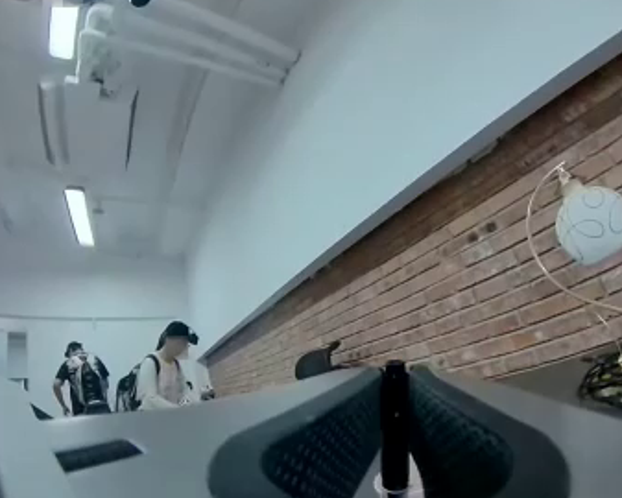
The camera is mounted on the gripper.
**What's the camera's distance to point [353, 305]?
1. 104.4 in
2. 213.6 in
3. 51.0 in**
3.

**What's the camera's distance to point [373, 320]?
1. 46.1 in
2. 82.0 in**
1.

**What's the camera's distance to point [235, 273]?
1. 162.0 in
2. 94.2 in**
2.

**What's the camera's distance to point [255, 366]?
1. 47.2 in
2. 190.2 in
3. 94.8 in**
3.

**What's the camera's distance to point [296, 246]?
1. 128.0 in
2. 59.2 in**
2.

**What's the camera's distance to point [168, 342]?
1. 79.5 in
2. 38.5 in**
1.

